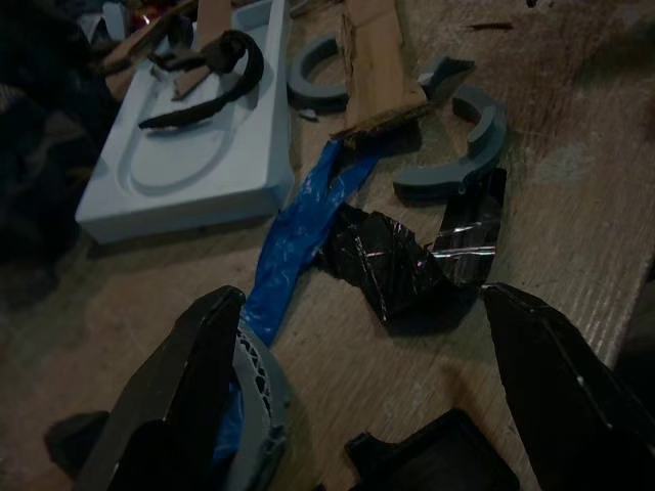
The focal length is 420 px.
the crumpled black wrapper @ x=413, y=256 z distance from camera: 0.162 m.
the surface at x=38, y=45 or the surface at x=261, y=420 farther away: The surface at x=38, y=45.
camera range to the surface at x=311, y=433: 0.143 m.
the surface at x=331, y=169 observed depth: 0.208 m.
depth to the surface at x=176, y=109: 0.249 m.
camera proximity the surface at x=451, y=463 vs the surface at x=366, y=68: The surface at x=451, y=463.
